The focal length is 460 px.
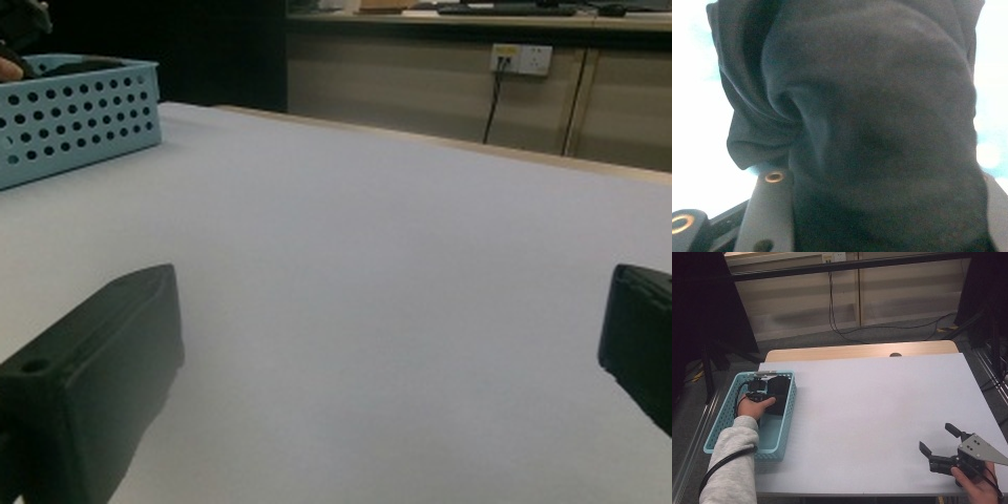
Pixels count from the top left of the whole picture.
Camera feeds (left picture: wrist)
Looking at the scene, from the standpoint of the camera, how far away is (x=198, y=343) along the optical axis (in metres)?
0.219

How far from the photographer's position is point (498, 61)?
134.6 cm

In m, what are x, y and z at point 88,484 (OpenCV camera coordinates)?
(-0.034, 0.032, 0.064)

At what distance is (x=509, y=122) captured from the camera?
4.706 feet

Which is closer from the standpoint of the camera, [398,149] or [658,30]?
[398,149]

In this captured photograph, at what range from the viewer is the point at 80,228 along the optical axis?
0.328 meters

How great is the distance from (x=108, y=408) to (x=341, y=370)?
0.458 feet

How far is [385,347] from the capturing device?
0.211m

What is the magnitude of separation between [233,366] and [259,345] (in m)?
0.017

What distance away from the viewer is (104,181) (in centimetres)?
40.6

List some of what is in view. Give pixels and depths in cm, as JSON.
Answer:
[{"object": "basket", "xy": [32, 120], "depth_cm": 39.0}]

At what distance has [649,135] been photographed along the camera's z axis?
4.122ft

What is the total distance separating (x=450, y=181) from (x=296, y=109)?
1528 mm

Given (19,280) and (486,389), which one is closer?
(486,389)

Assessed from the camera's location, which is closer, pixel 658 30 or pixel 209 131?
pixel 209 131

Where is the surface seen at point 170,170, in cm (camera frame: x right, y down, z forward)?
(-15.2, -7.5, 42.7)

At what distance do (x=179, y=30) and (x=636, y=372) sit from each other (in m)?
1.131

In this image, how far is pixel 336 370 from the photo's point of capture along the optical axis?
200 mm
